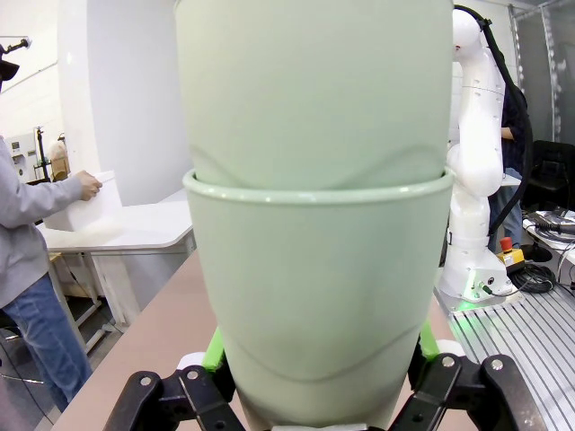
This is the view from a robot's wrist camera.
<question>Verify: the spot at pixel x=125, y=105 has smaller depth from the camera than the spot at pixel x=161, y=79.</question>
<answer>yes</answer>
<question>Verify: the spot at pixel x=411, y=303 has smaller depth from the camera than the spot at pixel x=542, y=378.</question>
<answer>yes</answer>
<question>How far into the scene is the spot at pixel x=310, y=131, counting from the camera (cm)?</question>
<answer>The distance between the lens and the spot at pixel x=310, y=131 is 6.1 cm.</answer>
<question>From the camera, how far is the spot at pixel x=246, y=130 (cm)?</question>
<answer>The camera sees the spot at pixel x=246, y=130 at a depth of 6.3 cm.</answer>
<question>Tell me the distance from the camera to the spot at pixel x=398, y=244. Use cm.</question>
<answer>Along the camera's viewing axis, the spot at pixel x=398, y=244 is 6.9 cm out.</answer>
